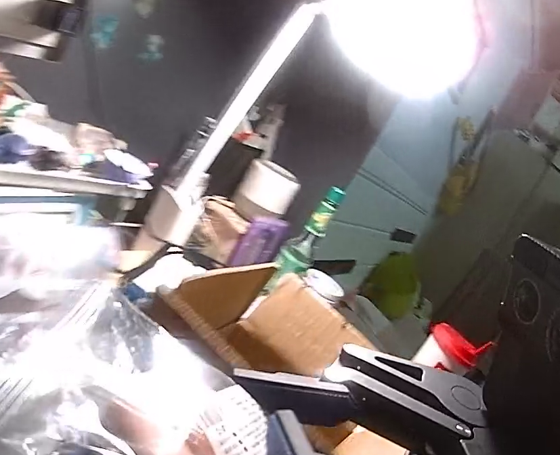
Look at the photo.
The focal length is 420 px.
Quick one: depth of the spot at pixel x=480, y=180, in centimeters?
About 256.8 centimeters.
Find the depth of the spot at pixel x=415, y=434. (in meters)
Roughly 0.149 meters from the viewpoint.
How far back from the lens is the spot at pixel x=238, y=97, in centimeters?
Estimated at 50.0 centimeters.
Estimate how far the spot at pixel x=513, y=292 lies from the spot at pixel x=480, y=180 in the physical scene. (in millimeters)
It comes to 2751 millimeters.
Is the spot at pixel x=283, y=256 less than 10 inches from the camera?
no
